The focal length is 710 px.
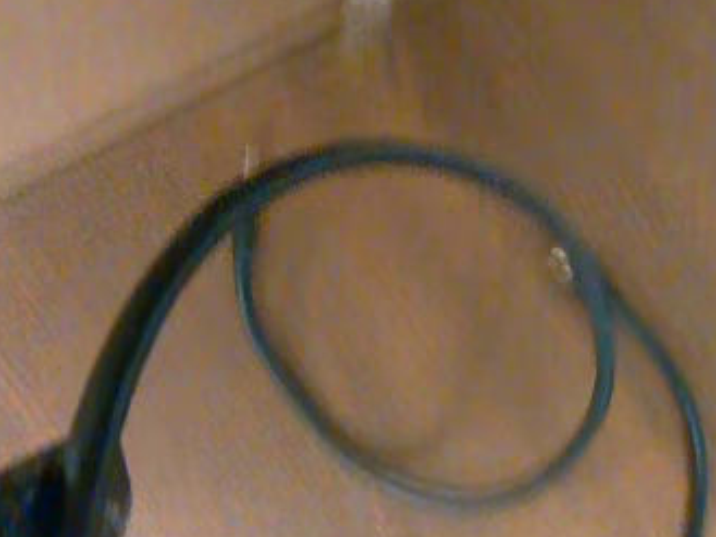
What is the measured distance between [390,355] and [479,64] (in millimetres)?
147

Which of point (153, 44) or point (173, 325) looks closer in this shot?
point (153, 44)

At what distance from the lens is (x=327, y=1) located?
0.305m

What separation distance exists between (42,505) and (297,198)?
0.233 meters

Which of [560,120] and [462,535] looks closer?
[462,535]

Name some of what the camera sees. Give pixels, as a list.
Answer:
- cable (392, 157)

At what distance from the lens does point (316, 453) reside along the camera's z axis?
0.280 meters

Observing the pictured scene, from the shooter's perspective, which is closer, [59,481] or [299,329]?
[59,481]

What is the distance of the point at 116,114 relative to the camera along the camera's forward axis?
293mm

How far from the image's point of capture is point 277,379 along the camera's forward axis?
0.288m

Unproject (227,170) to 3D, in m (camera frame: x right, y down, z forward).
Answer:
(-0.054, -0.042, 0.314)

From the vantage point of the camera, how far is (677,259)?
30.4 centimetres

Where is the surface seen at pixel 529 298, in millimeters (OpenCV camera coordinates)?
(74, 13, 298)

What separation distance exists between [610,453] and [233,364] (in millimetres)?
154

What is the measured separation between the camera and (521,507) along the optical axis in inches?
10.77

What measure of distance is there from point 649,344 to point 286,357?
15.1 centimetres

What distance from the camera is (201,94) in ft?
1.027

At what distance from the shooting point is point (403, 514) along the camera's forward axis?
0.274 metres
